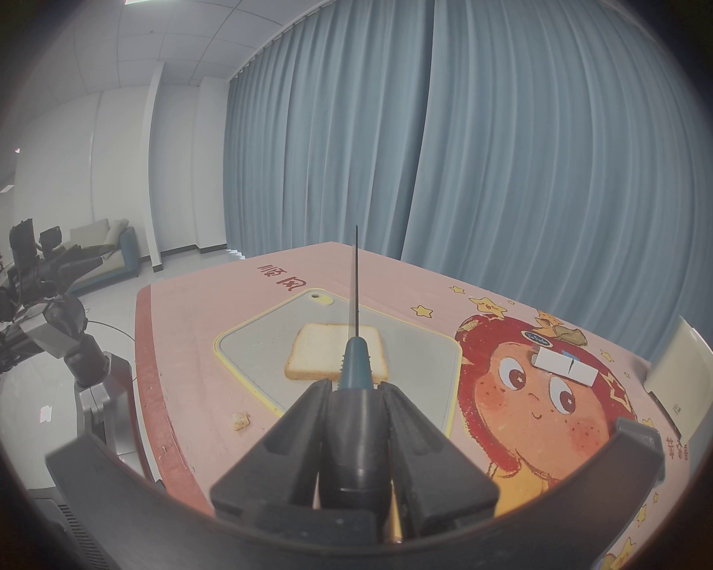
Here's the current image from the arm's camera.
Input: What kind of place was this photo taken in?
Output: It is an indoor room with white walls and a long blue-grey curtain.
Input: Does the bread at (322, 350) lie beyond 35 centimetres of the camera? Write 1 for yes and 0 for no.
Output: 0
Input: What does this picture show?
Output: A black robot gripper holds a thin-bladed knife with a teal handle over a slice of bread on a cutting board, on a pink table decorated with a cartoon face and stars.
